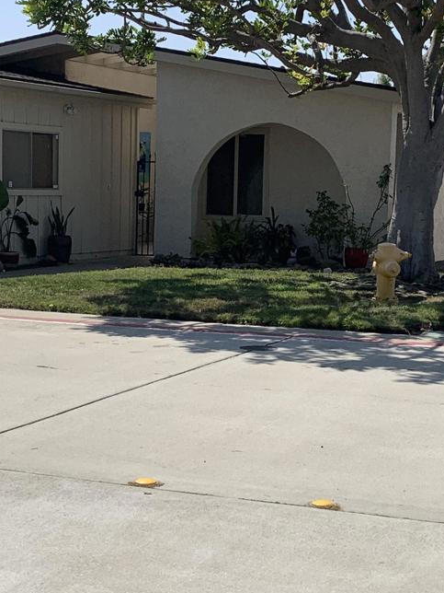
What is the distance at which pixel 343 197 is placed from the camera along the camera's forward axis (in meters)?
18.3

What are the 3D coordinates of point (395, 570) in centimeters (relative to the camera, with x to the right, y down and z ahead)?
(70, 111, 436)

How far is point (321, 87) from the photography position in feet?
52.1

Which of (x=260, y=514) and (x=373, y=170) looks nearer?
(x=260, y=514)

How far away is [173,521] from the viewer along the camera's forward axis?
4951mm

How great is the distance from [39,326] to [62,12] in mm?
4672

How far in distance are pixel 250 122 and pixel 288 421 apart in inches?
454

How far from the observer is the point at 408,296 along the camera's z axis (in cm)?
1335

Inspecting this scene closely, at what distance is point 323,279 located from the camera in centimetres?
1499

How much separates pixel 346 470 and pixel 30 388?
298cm

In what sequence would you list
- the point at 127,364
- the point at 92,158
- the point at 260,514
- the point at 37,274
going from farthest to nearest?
the point at 92,158, the point at 37,274, the point at 127,364, the point at 260,514

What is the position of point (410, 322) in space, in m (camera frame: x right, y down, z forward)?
(1.93, 0.27, 11.10)

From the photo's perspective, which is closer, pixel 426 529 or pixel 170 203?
pixel 426 529

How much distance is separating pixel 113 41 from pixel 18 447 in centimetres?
975

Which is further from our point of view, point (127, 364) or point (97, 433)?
point (127, 364)

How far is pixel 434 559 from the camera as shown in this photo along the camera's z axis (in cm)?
449

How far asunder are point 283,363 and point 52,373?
6.37 feet

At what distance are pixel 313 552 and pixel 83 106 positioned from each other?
15787 mm

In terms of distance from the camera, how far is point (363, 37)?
585 inches

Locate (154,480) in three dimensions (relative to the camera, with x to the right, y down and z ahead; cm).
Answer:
(-35, 95, 558)

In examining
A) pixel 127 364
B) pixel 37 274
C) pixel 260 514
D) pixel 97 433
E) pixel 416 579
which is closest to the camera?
pixel 416 579

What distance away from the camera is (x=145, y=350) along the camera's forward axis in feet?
31.9

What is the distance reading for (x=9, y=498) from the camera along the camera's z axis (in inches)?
207
